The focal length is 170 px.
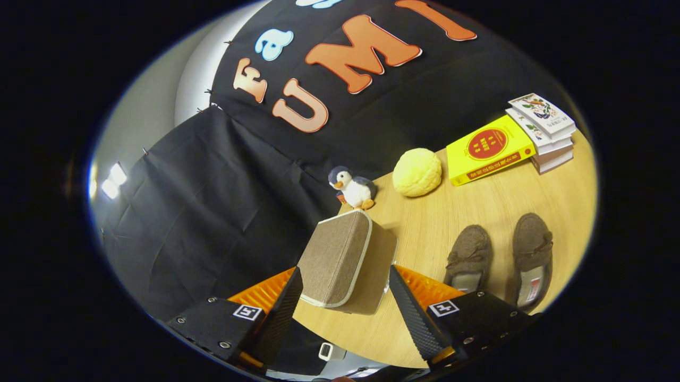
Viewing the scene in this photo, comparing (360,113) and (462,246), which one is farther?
(360,113)

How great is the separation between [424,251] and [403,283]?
0.314m

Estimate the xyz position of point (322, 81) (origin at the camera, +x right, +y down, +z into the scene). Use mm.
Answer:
(-90, -539, 548)

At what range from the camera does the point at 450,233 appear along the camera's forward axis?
0.350 metres

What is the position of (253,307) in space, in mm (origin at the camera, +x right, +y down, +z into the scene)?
(-48, 66, 65)

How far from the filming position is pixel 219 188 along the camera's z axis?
0.828 m

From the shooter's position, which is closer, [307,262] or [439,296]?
[439,296]

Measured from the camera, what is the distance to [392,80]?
0.452m

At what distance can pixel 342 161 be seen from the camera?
0.942 m

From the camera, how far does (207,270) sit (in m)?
0.615

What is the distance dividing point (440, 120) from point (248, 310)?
711mm

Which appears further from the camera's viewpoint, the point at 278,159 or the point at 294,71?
the point at 278,159

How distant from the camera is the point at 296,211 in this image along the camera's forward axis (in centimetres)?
105.8

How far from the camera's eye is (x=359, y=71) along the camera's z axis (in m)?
0.460

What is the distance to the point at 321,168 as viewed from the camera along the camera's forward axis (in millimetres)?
1074

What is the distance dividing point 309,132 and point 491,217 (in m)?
0.881

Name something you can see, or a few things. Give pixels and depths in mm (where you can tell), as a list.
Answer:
- fabric storage box [340,260]: 309 mm
- toy penguin [353,188]: 658 mm
- yellow plush ball [417,172]: 446 mm
- bright lamp [116,177]
- round wooden worktop [467,212]: 344 mm
- plain white wall [154,106]

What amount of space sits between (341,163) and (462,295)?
94.0 cm
